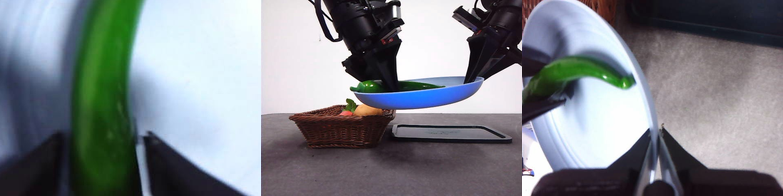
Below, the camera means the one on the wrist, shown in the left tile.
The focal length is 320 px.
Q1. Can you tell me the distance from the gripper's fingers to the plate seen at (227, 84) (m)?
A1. 0.10 m

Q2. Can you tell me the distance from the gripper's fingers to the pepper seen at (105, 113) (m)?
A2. 0.02 m

